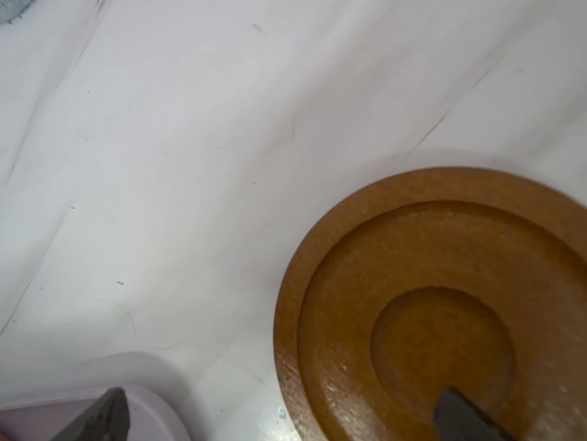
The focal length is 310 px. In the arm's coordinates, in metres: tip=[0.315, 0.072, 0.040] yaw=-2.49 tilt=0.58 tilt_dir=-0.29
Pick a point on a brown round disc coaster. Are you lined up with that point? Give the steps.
Brown round disc coaster: at (481, 341)
Spot straight below the gripper: (292, 379)
Offset right in the picture ≈ 0.058 m
Offset up in the picture ≈ 0.017 m
Picture right, in the arm's axes = (cos(yaw), sin(yaw)) = (cos(-2.49), sin(-2.49)) = (-0.795, -0.606)
Picture up, in the arm's axes = (-sin(yaw), cos(yaw)) = (0.606, -0.795)
Move = offset right × picture right + offset up × picture up = 0.058 × (-0.795, -0.606) + 0.017 × (0.606, -0.795) = (-0.036, -0.049) m
Target = tip + move = (0.315, 0.072) + (-0.036, -0.049) = (0.279, 0.023) m
Length of the move = √((-0.036)² + (-0.049)²) = 0.061 m
Lined up (within 0.02 m)? 0.061 ≥ 0.02, so no
